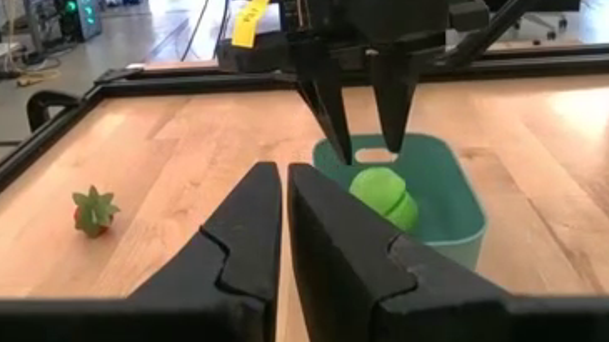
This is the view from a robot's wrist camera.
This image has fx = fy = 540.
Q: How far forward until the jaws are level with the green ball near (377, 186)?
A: 22.9 cm
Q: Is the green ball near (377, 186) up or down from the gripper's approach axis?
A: down
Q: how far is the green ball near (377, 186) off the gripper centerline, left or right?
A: 8.5 cm right
